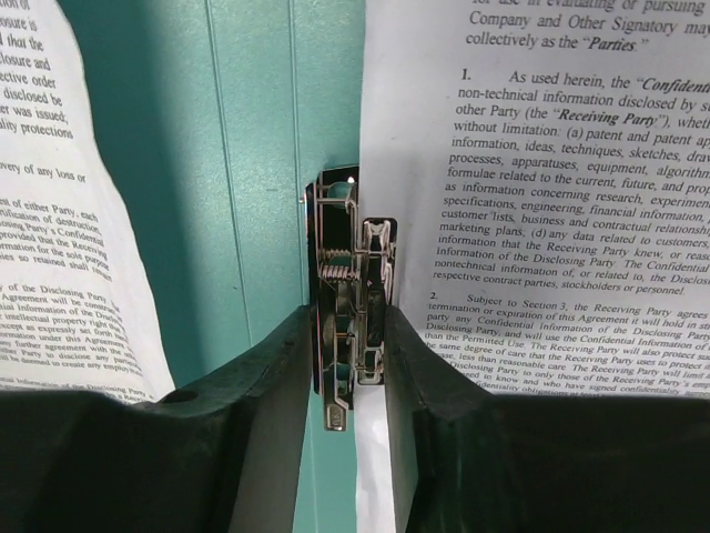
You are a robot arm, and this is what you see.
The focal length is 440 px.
How far into the scene is the clip @ [346, 257], counting from the camera, in m? Round it. Digits only.
0.13
